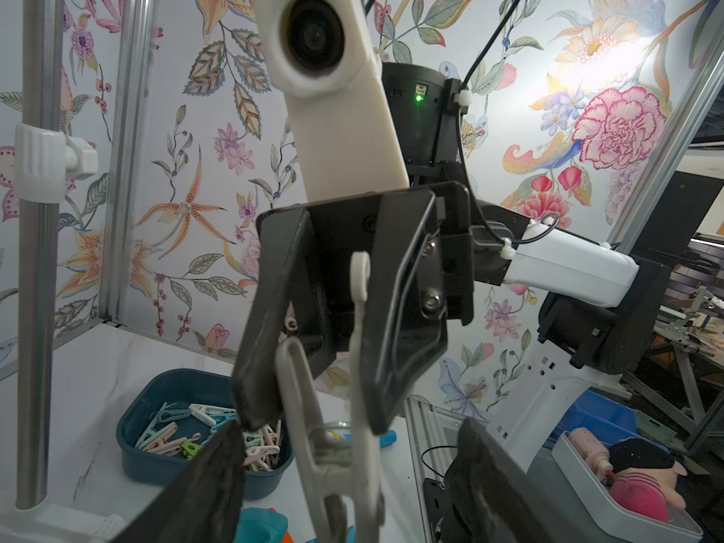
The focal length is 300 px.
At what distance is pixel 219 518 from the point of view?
0.266 ft

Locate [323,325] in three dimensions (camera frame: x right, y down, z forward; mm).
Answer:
(-16, 21, 127)

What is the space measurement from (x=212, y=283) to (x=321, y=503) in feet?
2.328

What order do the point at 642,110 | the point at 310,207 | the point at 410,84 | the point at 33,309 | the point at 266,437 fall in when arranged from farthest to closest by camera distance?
the point at 642,110 → the point at 266,437 → the point at 33,309 → the point at 410,84 → the point at 310,207

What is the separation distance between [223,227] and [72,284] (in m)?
0.316

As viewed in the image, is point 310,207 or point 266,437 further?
point 266,437

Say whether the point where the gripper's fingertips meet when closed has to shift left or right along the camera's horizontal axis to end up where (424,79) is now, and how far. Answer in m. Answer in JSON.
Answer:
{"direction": "right", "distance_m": 0.039}

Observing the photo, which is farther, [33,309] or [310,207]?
[33,309]

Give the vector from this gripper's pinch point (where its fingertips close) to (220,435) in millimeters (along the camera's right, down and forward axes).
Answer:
(-36, -6, -12)

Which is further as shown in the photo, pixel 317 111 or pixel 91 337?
pixel 91 337

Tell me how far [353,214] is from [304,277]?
3.1cm

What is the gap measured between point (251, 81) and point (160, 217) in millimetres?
341

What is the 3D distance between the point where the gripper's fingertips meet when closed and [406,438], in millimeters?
626

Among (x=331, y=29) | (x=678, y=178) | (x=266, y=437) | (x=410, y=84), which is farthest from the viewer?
(x=678, y=178)

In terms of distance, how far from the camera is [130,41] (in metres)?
0.543

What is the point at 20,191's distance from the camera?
0.213 meters

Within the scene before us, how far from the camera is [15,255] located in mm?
485

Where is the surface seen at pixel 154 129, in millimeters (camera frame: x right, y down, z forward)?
(-432, -276, 611)

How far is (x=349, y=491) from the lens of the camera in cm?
7.6

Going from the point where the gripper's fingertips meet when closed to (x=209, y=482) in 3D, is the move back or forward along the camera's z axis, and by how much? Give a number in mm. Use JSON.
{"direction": "back", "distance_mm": 22}

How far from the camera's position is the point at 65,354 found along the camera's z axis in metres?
0.546

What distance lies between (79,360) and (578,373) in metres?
0.789

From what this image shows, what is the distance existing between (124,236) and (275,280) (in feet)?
2.505

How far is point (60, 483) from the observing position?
373 millimetres

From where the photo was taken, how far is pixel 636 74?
58.1 centimetres

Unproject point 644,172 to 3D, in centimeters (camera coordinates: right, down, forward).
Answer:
(56.8, -18.8, 62.8)

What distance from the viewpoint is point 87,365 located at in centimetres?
54.1
